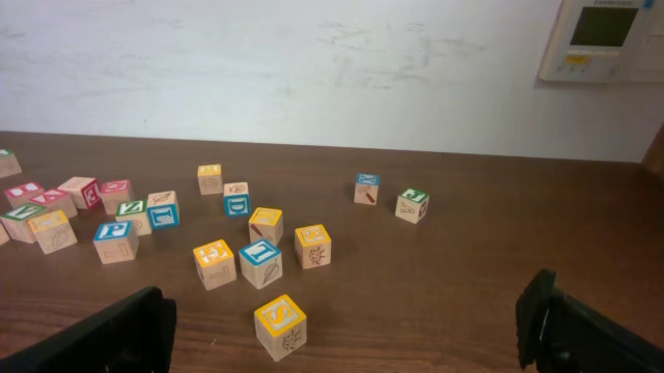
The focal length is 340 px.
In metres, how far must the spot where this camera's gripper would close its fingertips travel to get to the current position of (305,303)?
0.23

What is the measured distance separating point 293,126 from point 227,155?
12.9 centimetres

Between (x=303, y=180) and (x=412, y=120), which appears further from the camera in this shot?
(x=412, y=120)

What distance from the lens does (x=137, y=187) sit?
0.48 m

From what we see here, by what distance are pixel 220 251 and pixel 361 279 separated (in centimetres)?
14.2

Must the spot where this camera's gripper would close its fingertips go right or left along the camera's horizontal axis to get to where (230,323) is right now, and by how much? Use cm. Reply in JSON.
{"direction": "left", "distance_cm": 8.5}

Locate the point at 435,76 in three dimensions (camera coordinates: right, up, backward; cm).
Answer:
(17.9, 18.4, -56.6)

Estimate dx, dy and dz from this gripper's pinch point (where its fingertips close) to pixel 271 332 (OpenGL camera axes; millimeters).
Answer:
(-42, -74, -152)

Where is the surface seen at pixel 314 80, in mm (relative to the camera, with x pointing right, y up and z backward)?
(-24, 180, -578)

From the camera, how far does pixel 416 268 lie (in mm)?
358

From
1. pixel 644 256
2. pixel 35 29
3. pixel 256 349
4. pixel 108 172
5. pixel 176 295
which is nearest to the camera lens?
pixel 256 349

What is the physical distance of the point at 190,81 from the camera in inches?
23.10

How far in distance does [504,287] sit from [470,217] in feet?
0.41

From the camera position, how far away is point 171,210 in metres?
0.40

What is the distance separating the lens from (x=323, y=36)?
21.37 inches

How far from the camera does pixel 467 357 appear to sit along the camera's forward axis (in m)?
0.27

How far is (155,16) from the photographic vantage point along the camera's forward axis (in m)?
0.54

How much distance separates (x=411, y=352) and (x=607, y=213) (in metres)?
0.39

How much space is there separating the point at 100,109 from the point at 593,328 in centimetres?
74.9

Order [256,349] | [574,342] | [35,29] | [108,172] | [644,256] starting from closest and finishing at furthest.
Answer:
[574,342], [256,349], [644,256], [108,172], [35,29]

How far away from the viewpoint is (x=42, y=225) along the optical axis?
35.2cm

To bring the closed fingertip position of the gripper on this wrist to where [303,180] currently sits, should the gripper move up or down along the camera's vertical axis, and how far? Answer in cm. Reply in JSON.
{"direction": "up", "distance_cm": 4.2}

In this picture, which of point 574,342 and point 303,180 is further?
point 303,180

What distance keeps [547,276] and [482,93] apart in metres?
0.57

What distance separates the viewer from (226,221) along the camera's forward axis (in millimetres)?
421

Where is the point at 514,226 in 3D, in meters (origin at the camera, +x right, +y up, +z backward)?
(0.239, -0.053, -0.433)
